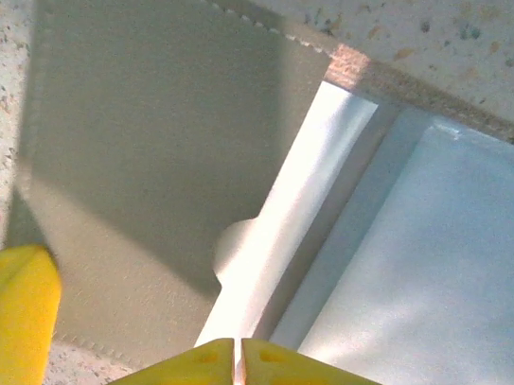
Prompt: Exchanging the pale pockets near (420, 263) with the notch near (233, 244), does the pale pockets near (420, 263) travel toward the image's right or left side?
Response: left

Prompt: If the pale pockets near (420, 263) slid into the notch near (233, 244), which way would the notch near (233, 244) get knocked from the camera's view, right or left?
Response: left

